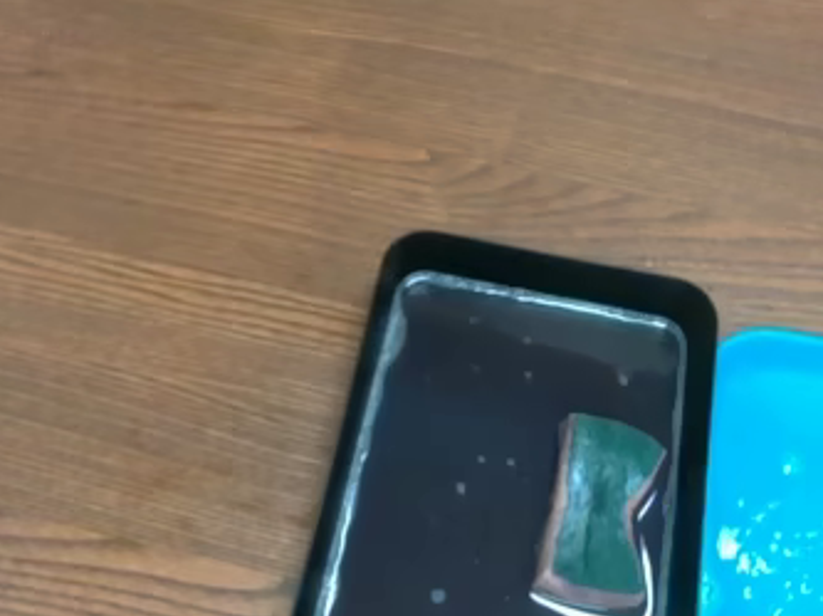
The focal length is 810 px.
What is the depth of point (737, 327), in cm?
48.1
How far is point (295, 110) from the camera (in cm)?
52.2
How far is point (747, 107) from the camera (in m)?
0.55
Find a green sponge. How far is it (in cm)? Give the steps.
Location: (609, 456)
Edge pixels: (586, 608), (612, 422)
Size in the image = √((612 - 586)² + (608 - 422)²) = 188 px
Actual size ≈ 9.4 cm
Depth = focal length × actual size / size in the image = 810 × 9.4 / 188 = 40.5 cm
